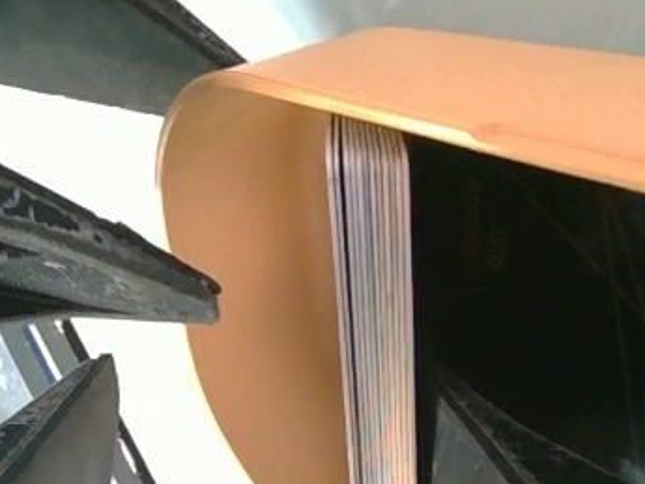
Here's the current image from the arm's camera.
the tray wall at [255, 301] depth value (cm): 18
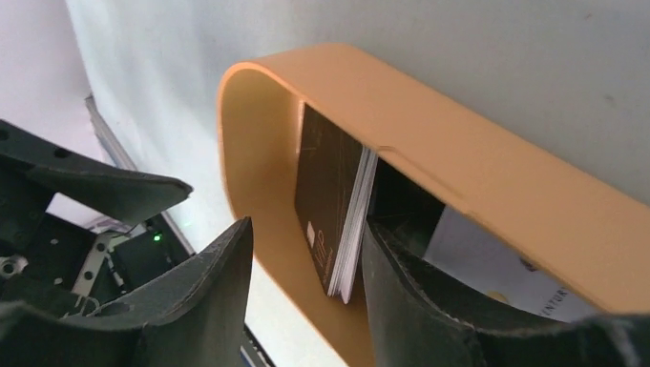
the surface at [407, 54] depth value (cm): 14
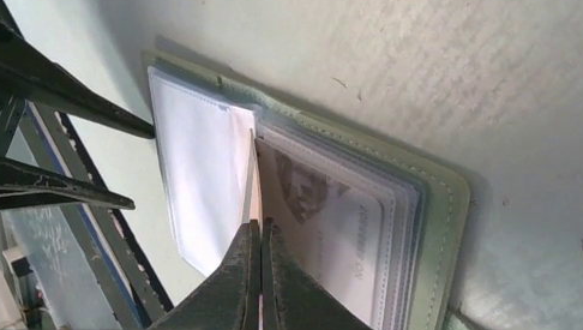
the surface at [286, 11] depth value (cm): 16
